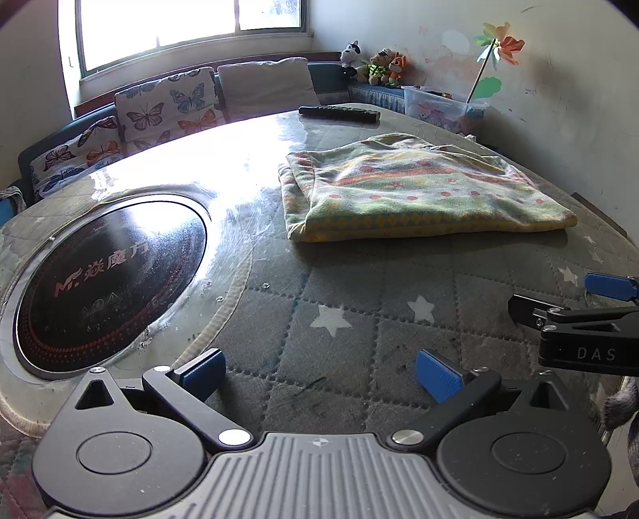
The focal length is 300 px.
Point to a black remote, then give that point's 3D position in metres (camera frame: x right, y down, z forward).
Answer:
(340, 114), at (0.036, -0.323, 0.513)

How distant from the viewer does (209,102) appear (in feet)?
4.592

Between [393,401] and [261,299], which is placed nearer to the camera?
[393,401]

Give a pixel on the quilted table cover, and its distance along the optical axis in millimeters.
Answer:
[360, 304], 182 millimeters

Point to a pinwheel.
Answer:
(499,44)

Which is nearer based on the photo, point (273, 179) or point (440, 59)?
point (273, 179)

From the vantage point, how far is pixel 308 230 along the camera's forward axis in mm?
207

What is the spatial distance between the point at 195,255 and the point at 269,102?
1.708 m

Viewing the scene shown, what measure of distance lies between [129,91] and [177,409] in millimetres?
1837

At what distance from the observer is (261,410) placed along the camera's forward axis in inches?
5.25

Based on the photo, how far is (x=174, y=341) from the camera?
0.527 ft

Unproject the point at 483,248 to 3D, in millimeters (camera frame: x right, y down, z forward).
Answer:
(136, -27, 222)

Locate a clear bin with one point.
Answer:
(443,106)

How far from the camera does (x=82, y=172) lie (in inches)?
43.55

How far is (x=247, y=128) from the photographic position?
49.4 centimetres

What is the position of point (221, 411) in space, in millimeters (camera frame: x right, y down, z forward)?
(-49, 65, 131)

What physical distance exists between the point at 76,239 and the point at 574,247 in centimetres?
56.2

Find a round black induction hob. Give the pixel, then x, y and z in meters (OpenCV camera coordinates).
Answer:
[108, 280], at (-0.182, -0.001, 0.206)

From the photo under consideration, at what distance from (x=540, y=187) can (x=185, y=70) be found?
2.392 metres

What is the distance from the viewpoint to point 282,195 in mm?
281

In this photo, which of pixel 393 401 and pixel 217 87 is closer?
pixel 393 401

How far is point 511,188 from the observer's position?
276 millimetres
